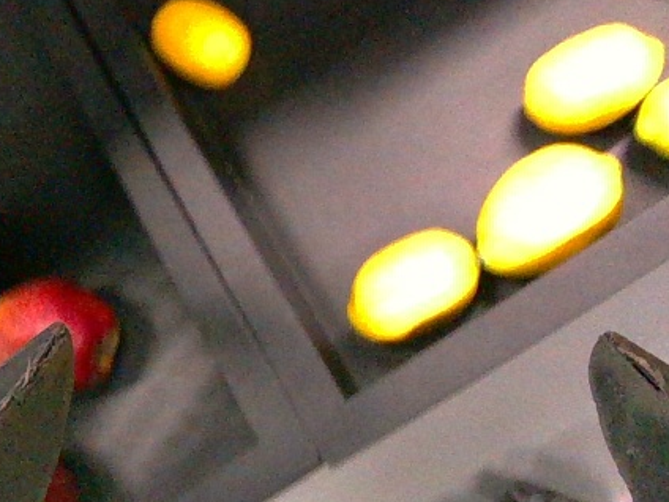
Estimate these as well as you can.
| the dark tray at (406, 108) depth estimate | 43.6 cm |
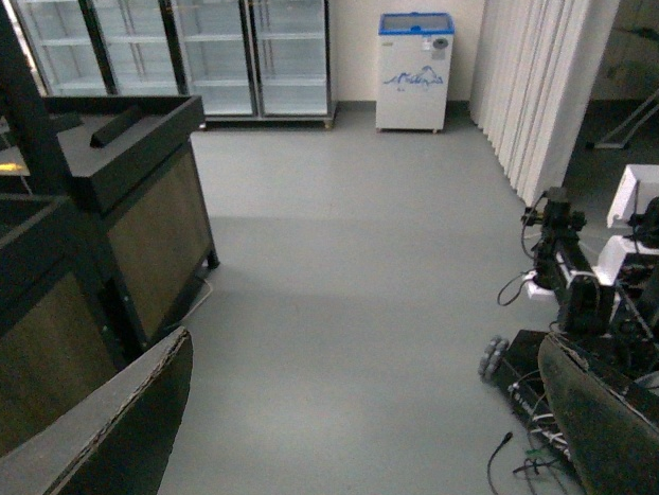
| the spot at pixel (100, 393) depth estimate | 7.5 cm |
